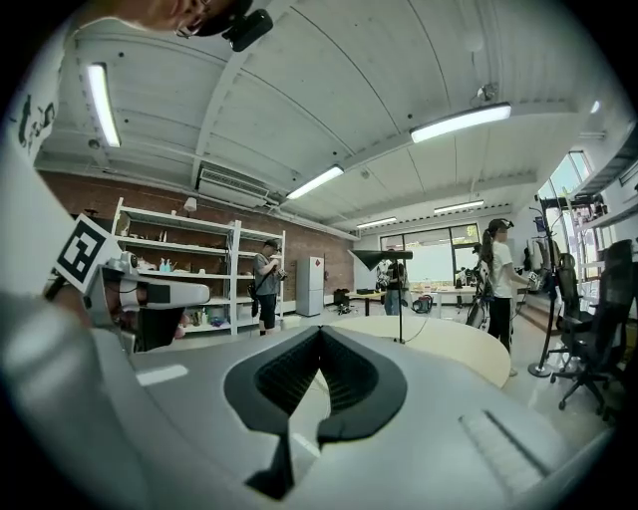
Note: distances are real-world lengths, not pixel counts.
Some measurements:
From the spot at pixel [246, 243] to the spot at pixel [408, 194] it is 3.45 m.
Of the spot at pixel [456, 188] and the spot at pixel [436, 203], nearest the camera position is the spot at pixel [456, 188].
The straight-line distance between the spot at pixel [456, 188] and the spot at pixel [320, 323] is 3.71 m.
Checking the spot at pixel [240, 301] against the spot at pixel [320, 323], the one with less depth is the spot at pixel [240, 301].
